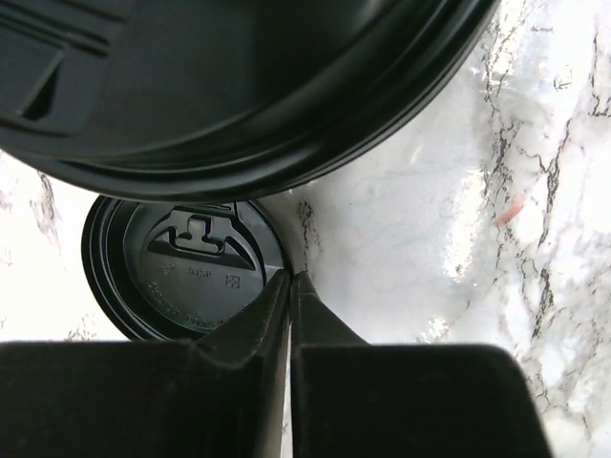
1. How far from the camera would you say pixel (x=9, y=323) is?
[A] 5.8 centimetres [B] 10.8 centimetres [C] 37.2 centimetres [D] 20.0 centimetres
D
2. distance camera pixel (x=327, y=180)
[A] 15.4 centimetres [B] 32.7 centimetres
A
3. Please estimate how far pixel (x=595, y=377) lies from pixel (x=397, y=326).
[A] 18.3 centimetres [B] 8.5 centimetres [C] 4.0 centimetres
B
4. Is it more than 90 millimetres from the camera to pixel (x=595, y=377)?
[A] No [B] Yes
B
